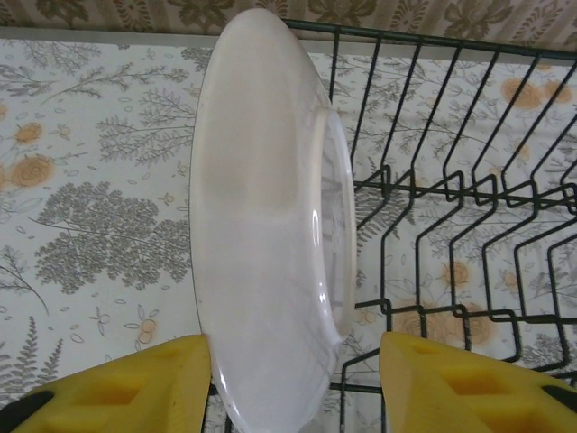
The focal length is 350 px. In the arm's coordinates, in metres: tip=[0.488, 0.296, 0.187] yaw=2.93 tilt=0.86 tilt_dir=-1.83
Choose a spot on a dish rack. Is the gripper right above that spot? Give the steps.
Dish rack: at (489, 191)
Going straight down, the gripper lands at: (282, 365)
Gap right in the image: about 0.184 m
Gap up in the image: about 0.137 m
Image right, in the arm's axes = (cos(yaw), sin(yaw)) = (cos(2.93), sin(2.93)) = (-0.978, 0.210)
Image up, in the arm's axes = (-sin(yaw), cos(yaw)) = (-0.210, -0.978)
Move = gap right * image right + gap up * image up = 0.184 * (-0.978, 0.210) + 0.137 * (-0.210, -0.978) = (-0.209, -0.095) m
Goal = tip + move = (0.488, 0.296) + (-0.209, -0.095) = (0.279, 0.201) m
Distance to move = sqrt((-0.209)^2 + (-0.095)^2) = 0.230 m
Lined up (within 0.02 m)? 0.230 >= 0.02, so no
